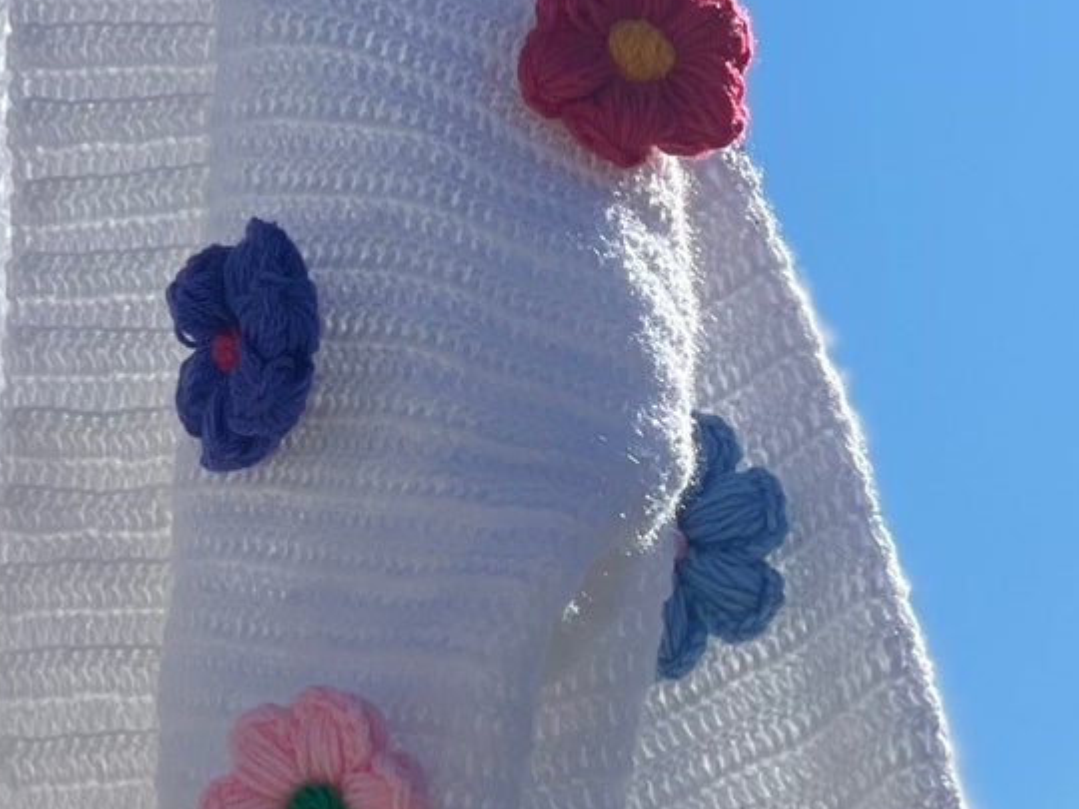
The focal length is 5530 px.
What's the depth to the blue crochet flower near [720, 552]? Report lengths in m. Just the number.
1.6

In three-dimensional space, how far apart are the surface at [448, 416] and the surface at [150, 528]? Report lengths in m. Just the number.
0.1

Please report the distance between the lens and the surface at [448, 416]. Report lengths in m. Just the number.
1.6

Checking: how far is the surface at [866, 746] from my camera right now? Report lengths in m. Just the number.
1.6

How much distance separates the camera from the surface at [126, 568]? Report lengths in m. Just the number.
1.6

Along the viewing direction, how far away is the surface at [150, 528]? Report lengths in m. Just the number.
1.6

